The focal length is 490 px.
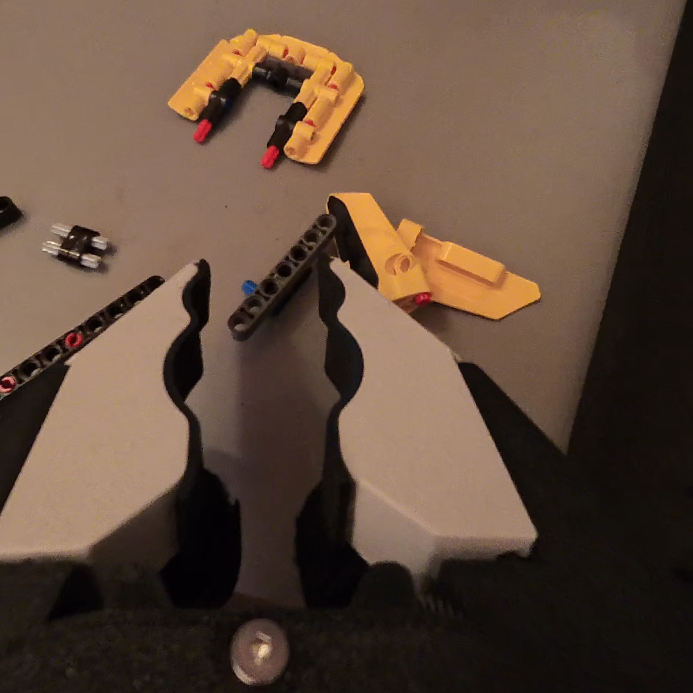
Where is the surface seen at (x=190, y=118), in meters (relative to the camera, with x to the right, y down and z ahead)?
(-0.067, -0.098, 0.194)

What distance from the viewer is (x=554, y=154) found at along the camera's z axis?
213 mm

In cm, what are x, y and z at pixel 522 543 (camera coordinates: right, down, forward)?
(2.2, 2.5, 7.1)

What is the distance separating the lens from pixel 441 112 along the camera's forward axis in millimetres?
215

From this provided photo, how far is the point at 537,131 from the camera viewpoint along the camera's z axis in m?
0.217

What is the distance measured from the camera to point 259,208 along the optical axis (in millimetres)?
187

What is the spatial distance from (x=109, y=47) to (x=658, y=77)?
0.251 metres

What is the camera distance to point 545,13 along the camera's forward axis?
0.803 feet

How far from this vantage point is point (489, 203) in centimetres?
20.1

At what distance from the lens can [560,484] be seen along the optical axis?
7.9 cm

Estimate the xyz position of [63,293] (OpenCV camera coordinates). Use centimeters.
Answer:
(-10.4, -2.0, 16.4)

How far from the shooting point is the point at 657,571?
142 mm

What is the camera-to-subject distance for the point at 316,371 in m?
0.168
